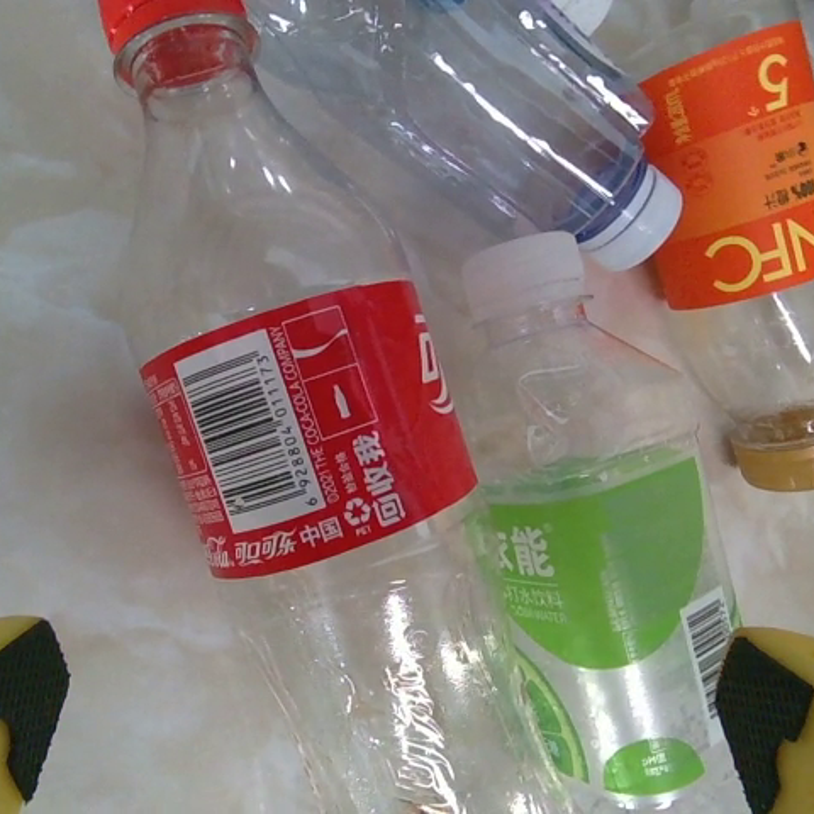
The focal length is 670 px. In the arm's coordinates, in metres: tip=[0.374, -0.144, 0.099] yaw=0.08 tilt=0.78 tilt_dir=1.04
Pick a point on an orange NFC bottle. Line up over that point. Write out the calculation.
Orange NFC bottle: at (758, 278)
Spot straight below the gripper: (306, 626)
Error right in the image: about 0.150 m
Error up in the image: about 0.093 m
Image right, in the arm's axes = (cos(yaw), sin(yaw)) = (cos(0.08), sin(0.08)) = (0.997, 0.080)
Image up, in the arm's axes = (-sin(yaw), cos(yaw)) = (-0.080, 0.997)
Move = error right * image right + error up * image up = 0.150 * (0.997, 0.080) + 0.093 * (-0.080, 0.997) = (0.142, 0.105) m
Goal = tip + move = (0.374, -0.144) + (0.142, 0.105) = (0.516, -0.039) m
Length of the move = sqrt(0.142^2 + 0.105^2) = 0.177 m
Lined up before the move (within 0.02 m)? 0.177 >= 0.02, so no
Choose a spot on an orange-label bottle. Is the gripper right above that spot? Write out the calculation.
Orange-label bottle: at (740, 134)
Spot straight below the gripper: (306, 626)
Error right in the image: about 0.133 m
Error up in the image: about 0.133 m
Image right, in the arm's axes = (cos(yaw), sin(yaw)) = (cos(0.08), sin(0.08)) = (0.997, 0.080)
Image up, in the arm's axes = (-sin(yaw), cos(yaw)) = (-0.080, 0.997)
Move = error right * image right + error up * image up = 0.133 * (0.997, 0.080) + 0.133 * (-0.080, 0.997) = (0.122, 0.143) m
Goal = tip + move = (0.374, -0.144) + (0.122, 0.143) = (0.496, -0.001) m
Length of the move = sqrt(0.122^2 + 0.143^2) = 0.188 m
Lined up (within 0.02 m)? 0.188 >= 0.02, so no
